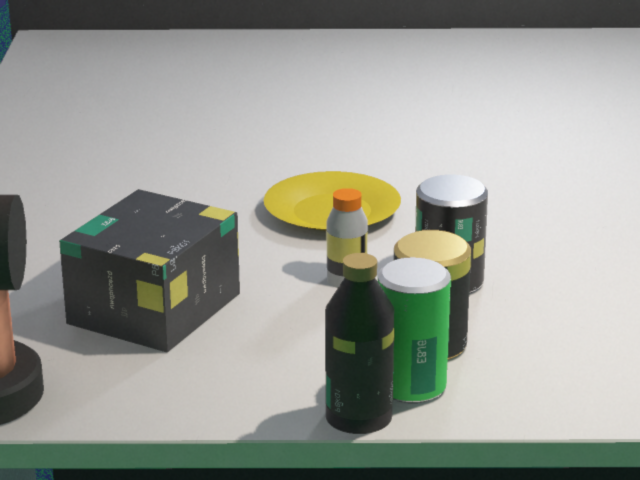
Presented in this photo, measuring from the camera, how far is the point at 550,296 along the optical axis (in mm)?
1665

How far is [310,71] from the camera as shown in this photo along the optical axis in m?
2.27

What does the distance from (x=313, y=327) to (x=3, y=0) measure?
44.0 centimetres

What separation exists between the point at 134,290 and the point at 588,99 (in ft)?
2.80

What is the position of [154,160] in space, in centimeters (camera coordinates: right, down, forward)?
(-20.6, -9.9, 198.7)

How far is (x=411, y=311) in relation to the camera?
143.2 cm

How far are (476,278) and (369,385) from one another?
0.955ft

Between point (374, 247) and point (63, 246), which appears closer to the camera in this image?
point (63, 246)

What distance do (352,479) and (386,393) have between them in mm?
1399

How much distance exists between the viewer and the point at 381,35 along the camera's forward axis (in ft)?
7.89

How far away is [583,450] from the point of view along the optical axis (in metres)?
1.43

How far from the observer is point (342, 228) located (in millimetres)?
1651

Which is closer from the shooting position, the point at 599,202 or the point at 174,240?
the point at 174,240

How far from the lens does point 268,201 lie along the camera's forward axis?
183.7cm

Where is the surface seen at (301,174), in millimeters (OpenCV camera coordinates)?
(-22, -78, 1903)

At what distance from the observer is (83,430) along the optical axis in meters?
1.44
